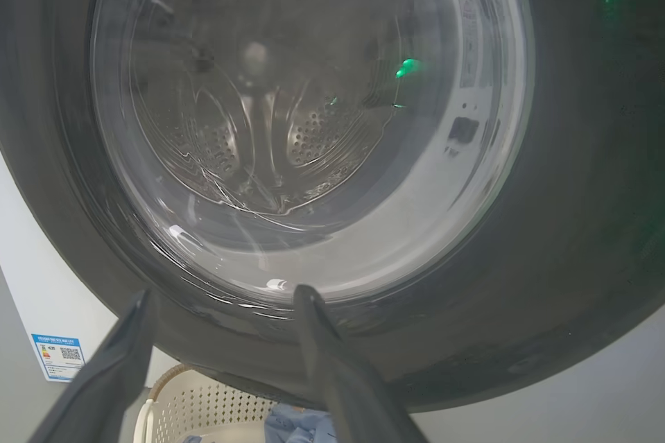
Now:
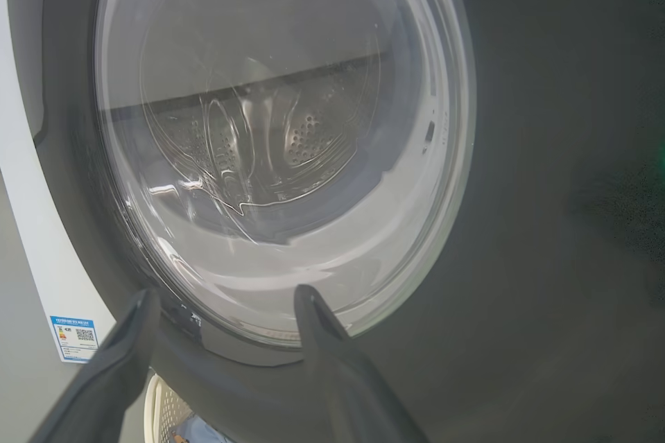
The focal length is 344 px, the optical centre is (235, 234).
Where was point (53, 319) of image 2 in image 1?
[35, 337]
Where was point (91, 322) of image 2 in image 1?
[76, 341]
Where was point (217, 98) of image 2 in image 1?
[213, 94]
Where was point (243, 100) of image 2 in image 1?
[243, 96]
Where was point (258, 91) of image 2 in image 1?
[260, 85]
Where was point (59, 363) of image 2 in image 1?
[43, 382]
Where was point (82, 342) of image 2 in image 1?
[68, 361]
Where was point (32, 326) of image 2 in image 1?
[17, 340]
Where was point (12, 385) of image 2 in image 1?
out of view
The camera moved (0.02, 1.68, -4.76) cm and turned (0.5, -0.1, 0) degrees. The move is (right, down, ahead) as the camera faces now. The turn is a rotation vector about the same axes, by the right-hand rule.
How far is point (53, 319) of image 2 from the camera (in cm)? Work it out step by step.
Match in image 1: (35, 337)
Lens distortion: small
Corrected for the turn = (35, 337) rotated by (-0.5, 0.1, 0) degrees = (35, 340)
Disparity in y = 340 - 319 = 21 px
Pixels from centre = 340 - 234 = 106 px
Depth = (focal length × move down - pixels from centre × move ahead) / disparity = (344 × 1.68 - 106 × (-4.76)) / 21 = (577.92 - (-504.56)) / 21 = 1082.48 / 21 = 51.5 cm
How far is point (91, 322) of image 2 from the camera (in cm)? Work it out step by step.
Match in image 1: (76, 341)
Lens distortion: small
Corrected for the turn = (76, 341) rotated by (-0.5, 0.1, 0) degrees = (76, 344)
Disparity in y = 344 - 322 = 22 px
Pixels from centre = 344 - 234 = 110 px
Depth = (focal length × move down - pixels from centre × move ahead) / disparity = (344 × 1.68 - 110 × (-4.76)) / 22 = (577.92 - (-523.6)) / 22 = 1101.52 / 22 = 50.1 cm
